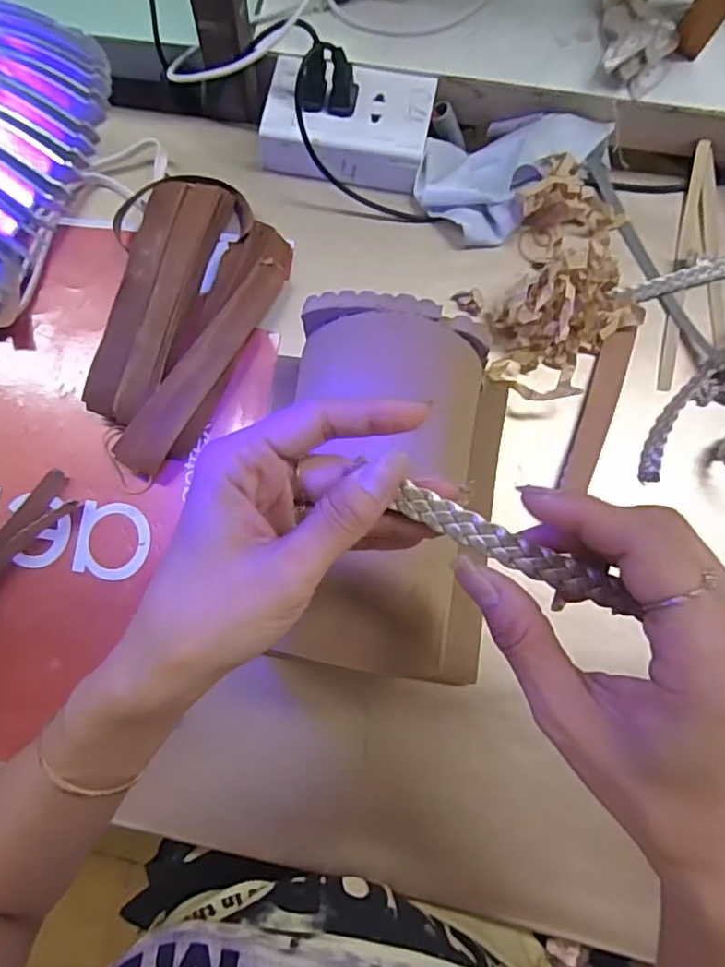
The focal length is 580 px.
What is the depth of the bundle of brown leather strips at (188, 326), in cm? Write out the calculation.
Edges: (251, 209), (114, 456)
Physical size ~ 20.6 cm
Size in the image = sqrt((251 - 114)**2 + (456 - 209)**2) = 282 px
Depth = focal length * physical size / size in the image = 580 * 20.6 / 282 = 42.4 cm
